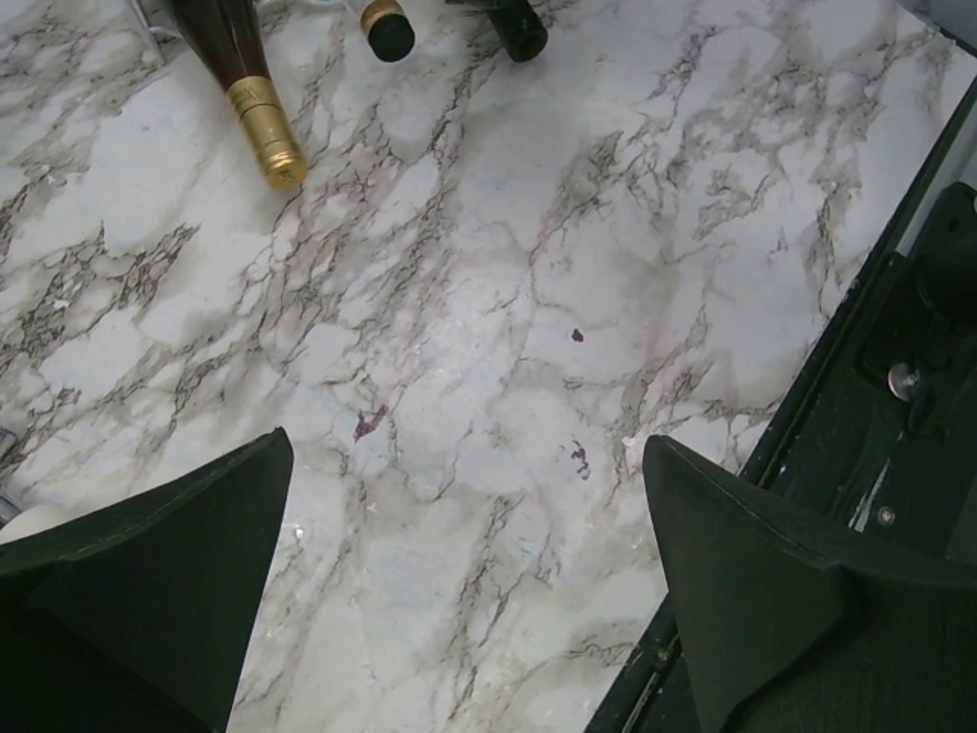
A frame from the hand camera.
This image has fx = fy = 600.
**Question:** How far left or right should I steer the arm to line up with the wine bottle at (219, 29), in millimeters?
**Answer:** The off-center distance of the wine bottle at (219, 29) from the gripper centerline is 162 millimeters left.

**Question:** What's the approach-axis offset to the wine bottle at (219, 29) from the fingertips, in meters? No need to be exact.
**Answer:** Moving straight along its axis, the tool tip reaches the level of the wine bottle at (219, 29) after 0.32 meters.

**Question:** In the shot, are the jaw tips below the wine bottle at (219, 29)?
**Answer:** Yes.

